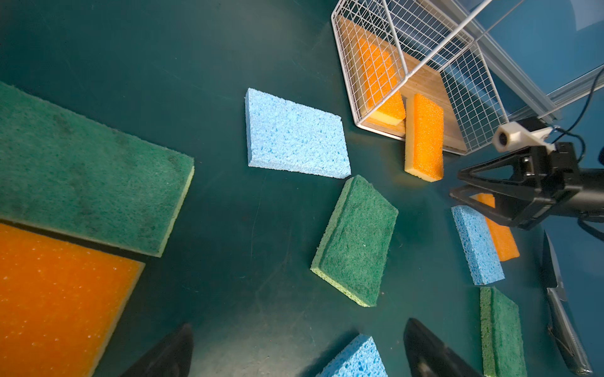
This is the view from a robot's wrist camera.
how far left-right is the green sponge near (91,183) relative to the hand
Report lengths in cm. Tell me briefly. About 12.6 centimeters to the left, I think.
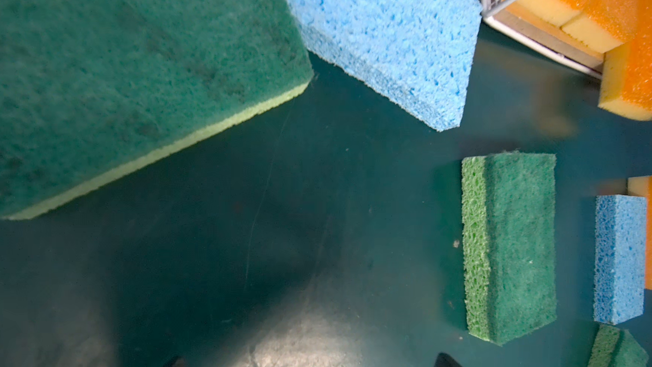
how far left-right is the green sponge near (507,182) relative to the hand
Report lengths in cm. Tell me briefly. About 12.1 centimeters to the right, I think.
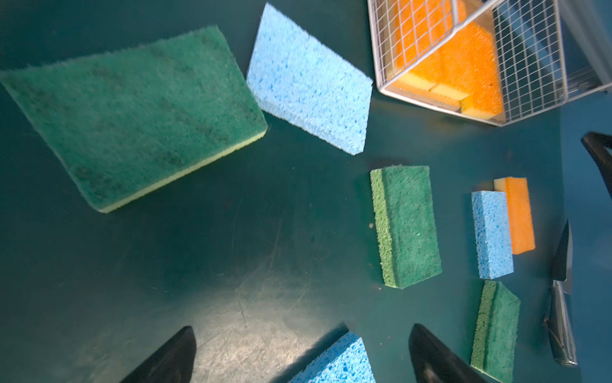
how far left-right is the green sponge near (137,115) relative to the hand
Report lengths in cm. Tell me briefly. About 9.5 centimeters to the left, I think.
